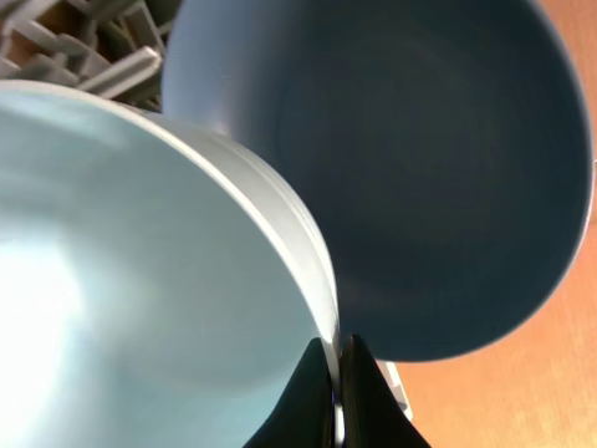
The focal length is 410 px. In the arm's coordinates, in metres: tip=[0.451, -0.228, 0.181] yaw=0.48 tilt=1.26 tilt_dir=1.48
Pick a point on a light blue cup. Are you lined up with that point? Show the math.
Light blue cup: at (136, 290)
Spot straight below the gripper: (112, 388)
Error right in the image ≈ -0.011 m, after correcting for the viewing angle (in raw pixels, the point is right of the landing spot)
Error up in the image ≈ 0.027 m
Image right, in the arm's axes = (cos(yaw), sin(yaw)) = (cos(0.48), sin(0.48)) = (0.887, 0.462)
Image up, in the arm's axes = (-sin(yaw), cos(yaw)) = (-0.462, 0.887)
Move = error right × image right + error up × image up = -0.011 × (0.887, 0.462) + 0.027 × (-0.462, 0.887) = (-0.022, 0.019) m
Goal = tip + move = (0.451, -0.228) + (-0.022, 0.019) = (0.429, -0.209) m
Length of the move = √((-0.022)² + 0.019²) = 0.029 m
Lined up (within 0.02 m)? 0.029 ≥ 0.02, so no
